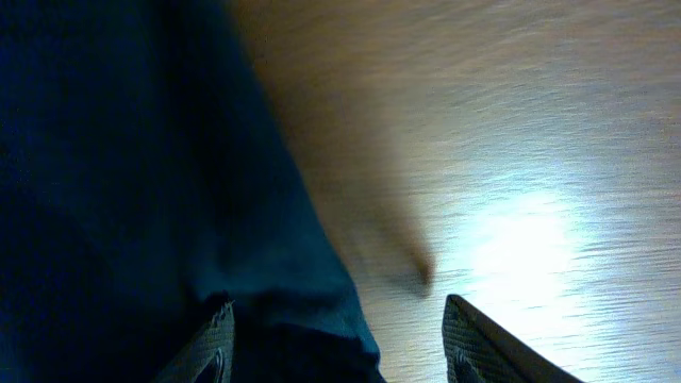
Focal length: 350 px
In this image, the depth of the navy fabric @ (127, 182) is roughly 8.0 centimetres.
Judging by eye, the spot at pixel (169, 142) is 7.8 centimetres from the camera.
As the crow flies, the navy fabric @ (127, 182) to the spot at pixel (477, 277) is 9.9 centimetres.
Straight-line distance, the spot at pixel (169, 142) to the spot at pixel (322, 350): 7.5 centimetres.
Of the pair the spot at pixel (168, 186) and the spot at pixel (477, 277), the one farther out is the spot at pixel (477, 277).
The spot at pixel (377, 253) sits 9.8 centimetres from the camera.
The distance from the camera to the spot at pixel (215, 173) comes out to 8.1 centimetres.
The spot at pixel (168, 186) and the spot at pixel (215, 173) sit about 1.2 centimetres from each other.
